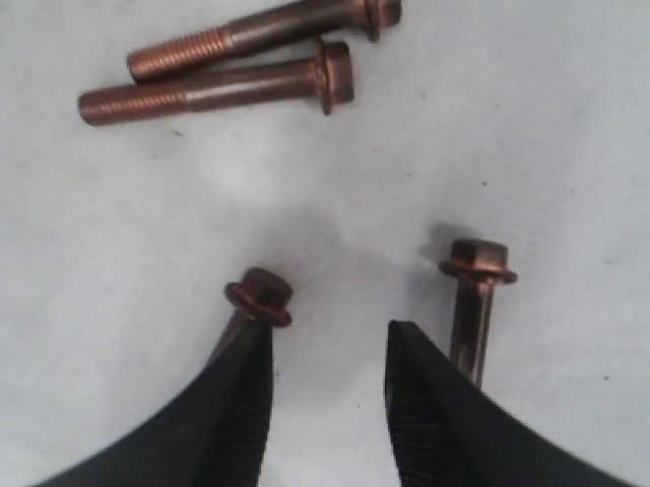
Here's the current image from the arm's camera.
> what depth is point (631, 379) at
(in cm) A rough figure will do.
Around 16 centimeters.
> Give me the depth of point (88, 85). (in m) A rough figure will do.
Around 0.14 meters.
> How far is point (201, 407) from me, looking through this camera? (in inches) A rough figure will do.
About 3 inches.
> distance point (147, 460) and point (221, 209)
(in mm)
Approximately 88 millimeters.
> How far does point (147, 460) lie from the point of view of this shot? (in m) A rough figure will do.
It's roughly 0.06 meters from the lens.
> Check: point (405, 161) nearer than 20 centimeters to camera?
Yes
